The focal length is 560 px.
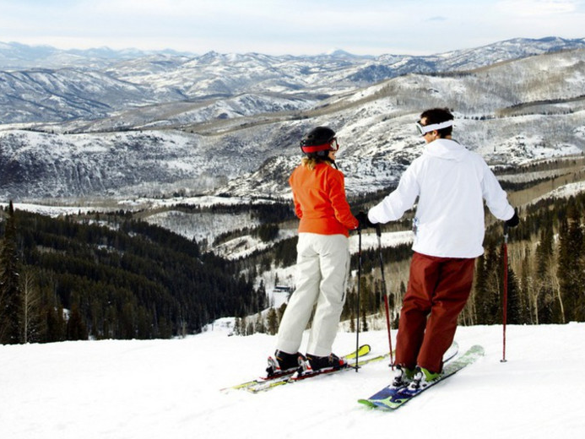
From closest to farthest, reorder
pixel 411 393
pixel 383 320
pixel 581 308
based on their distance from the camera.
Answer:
pixel 411 393 → pixel 581 308 → pixel 383 320

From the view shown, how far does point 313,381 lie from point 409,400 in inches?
70.2

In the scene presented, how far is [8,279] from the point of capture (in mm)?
50881

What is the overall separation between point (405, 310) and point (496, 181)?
83.5 inches

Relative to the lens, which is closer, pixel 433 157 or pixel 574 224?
pixel 433 157

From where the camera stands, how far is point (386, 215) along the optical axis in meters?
7.17

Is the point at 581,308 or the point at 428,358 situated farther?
the point at 581,308

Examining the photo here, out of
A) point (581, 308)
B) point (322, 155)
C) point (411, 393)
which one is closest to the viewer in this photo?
point (411, 393)

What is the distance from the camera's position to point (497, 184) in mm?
7154

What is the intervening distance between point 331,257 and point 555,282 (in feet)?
180

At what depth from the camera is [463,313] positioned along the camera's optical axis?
6210 centimetres

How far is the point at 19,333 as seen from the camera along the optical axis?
5047 cm

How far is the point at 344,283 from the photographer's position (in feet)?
26.6

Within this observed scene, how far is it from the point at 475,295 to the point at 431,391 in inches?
2176

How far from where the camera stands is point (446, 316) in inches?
275

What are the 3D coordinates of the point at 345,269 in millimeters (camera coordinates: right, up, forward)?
(777, -733, 8100)

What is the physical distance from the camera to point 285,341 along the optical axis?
8.59 m

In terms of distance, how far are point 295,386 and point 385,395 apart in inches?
61.6

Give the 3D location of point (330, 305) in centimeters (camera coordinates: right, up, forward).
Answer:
(56, -125, 812)

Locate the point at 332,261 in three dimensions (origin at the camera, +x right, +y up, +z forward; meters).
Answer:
(0.57, -0.60, 7.99)

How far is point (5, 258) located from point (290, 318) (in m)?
49.8

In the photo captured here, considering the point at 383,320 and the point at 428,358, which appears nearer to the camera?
the point at 428,358

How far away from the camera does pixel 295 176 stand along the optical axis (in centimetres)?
827
